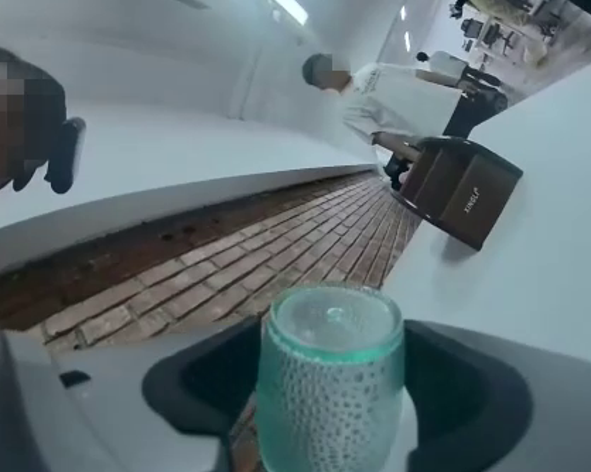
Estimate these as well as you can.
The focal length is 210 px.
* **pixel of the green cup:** (331, 390)
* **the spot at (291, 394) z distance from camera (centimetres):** 7.3
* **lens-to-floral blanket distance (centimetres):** no floral blanket visible
